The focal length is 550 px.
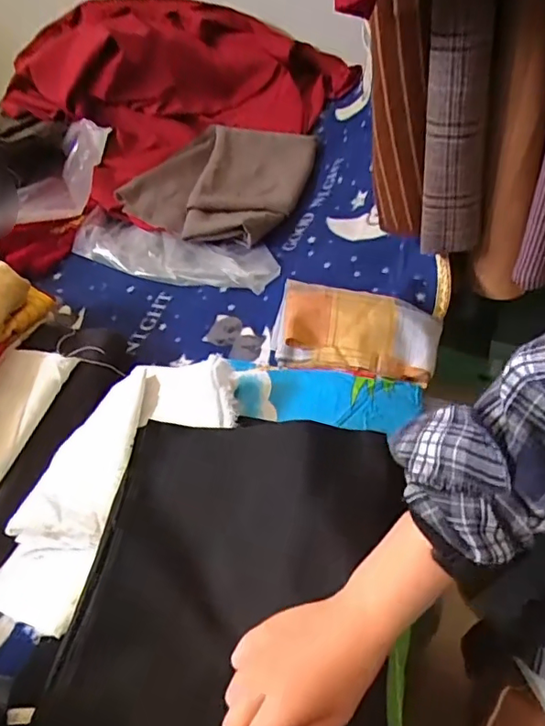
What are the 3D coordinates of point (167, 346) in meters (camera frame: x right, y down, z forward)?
(-0.135, -0.021, 0.706)

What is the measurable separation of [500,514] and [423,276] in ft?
1.39

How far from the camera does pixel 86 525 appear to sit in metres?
0.48

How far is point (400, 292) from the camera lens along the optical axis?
693 mm

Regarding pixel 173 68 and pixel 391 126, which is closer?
pixel 391 126

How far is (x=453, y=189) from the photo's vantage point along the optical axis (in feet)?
1.96

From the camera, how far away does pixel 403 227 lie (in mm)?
670

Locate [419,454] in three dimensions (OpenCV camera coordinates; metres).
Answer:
(0.095, 0.059, 0.360)

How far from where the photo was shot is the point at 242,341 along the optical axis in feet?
2.28

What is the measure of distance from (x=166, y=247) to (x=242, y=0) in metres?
0.55

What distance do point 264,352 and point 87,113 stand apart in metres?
0.58

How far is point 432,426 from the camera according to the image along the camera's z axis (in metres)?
0.37

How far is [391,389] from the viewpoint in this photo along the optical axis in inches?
22.92

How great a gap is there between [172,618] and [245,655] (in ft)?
0.24

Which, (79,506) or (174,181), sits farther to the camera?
(174,181)

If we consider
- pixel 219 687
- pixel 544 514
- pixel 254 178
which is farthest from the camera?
pixel 254 178

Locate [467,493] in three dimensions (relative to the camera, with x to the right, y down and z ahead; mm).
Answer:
(116, 77, 332)

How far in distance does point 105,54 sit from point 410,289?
0.62m

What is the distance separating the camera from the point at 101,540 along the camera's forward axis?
1.507 feet

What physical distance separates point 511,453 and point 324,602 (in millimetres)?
171

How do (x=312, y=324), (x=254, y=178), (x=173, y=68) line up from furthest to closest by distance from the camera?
(x=173, y=68) > (x=254, y=178) > (x=312, y=324)

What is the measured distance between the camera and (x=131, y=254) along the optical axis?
2.664 ft

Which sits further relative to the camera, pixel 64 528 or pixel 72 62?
pixel 72 62
